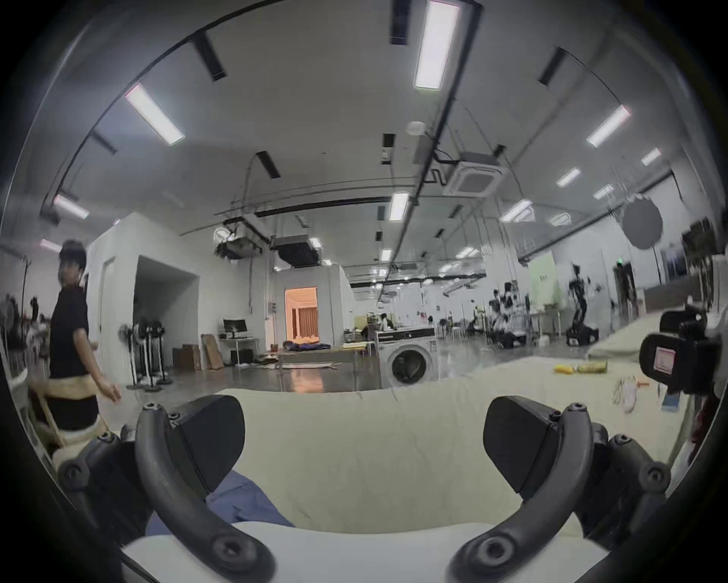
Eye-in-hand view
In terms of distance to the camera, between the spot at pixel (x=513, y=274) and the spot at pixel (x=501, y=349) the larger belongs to the spot at pixel (x=513, y=274).
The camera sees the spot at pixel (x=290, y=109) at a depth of 3.33 m.
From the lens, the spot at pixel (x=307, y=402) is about 0.92 m away.
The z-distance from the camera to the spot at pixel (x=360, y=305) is 8.44 m.
